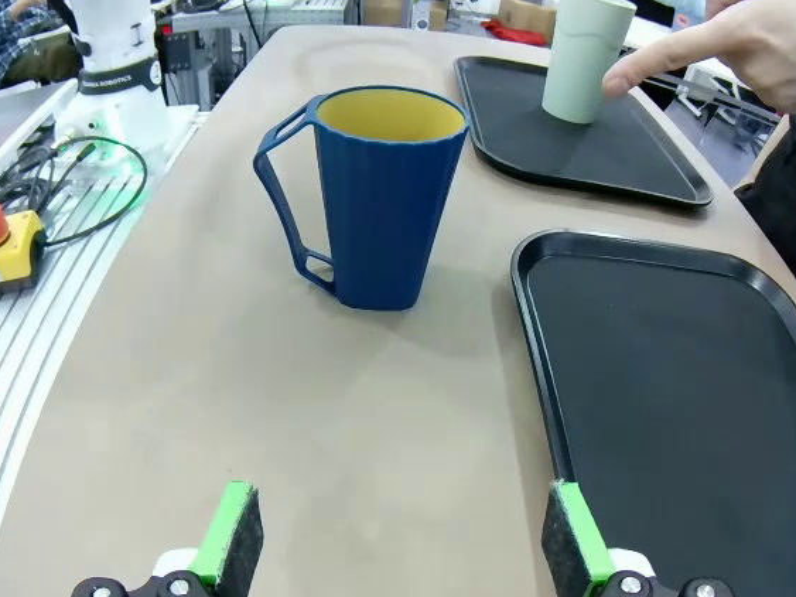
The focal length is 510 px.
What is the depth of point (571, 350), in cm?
29.8
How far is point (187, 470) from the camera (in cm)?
23.0
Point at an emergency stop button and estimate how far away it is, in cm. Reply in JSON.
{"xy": [2, 235], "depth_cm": 43.2}
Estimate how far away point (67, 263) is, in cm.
51.6
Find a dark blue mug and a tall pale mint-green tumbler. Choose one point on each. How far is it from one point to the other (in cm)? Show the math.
Dark blue mug: at (381, 198), depth ≈ 23.8 cm
Tall pale mint-green tumbler: at (587, 57), depth ≈ 46.9 cm
Gap across the image ≈ 32.4 cm
Depth gap = 46.9 - 23.8 = 23.1 cm
Total distance = √(gap across the image² + depth gap²) = √(32.4² + 23.1²) = 39.8 cm
